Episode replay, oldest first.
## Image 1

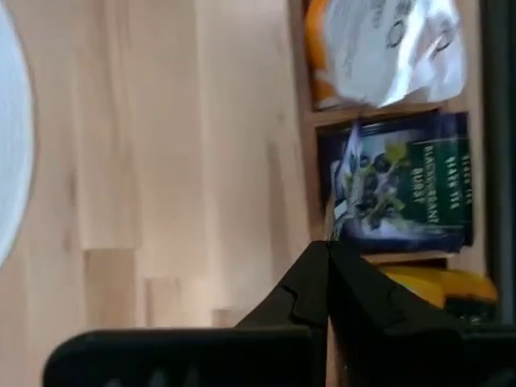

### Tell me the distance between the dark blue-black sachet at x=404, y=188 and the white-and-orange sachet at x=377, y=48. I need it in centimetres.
About 6.7 centimeters

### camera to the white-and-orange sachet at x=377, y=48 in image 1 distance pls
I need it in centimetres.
About 13.7 centimeters

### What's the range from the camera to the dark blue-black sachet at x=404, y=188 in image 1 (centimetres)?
About 16.4 centimeters

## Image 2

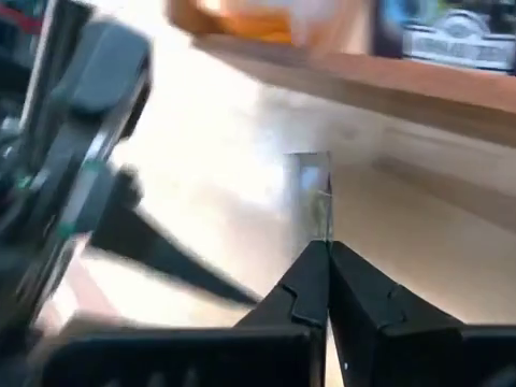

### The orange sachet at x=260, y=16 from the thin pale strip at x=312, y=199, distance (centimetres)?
About 7.9 centimeters

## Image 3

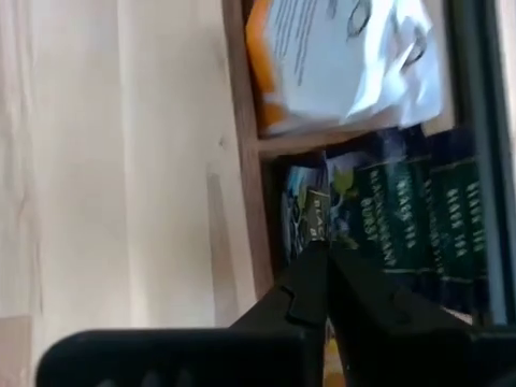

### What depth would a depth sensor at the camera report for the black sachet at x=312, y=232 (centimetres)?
About 14.3 centimeters

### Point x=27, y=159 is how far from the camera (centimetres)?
About 20.0 centimeters

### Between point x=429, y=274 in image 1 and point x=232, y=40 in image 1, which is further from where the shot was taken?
Point x=232, y=40 in image 1

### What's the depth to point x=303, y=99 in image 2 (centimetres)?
About 17.3 centimeters

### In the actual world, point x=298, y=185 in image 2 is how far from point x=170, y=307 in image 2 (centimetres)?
About 13.1 centimeters

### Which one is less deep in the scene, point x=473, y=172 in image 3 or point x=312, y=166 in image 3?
Point x=473, y=172 in image 3

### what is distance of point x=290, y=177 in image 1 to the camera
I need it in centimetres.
About 23.0 centimeters

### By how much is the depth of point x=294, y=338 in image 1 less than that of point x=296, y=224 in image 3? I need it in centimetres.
11.3 centimeters

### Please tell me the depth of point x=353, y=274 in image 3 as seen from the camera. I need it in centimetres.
About 7.7 centimeters

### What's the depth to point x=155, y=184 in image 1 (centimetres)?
About 24.6 centimeters

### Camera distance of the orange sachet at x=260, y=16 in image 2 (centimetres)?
About 12.6 centimeters

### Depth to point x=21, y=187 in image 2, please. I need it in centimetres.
About 11.3 centimeters

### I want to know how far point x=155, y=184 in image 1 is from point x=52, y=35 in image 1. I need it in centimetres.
About 12.5 centimeters

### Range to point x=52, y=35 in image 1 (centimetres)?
About 25.5 centimeters

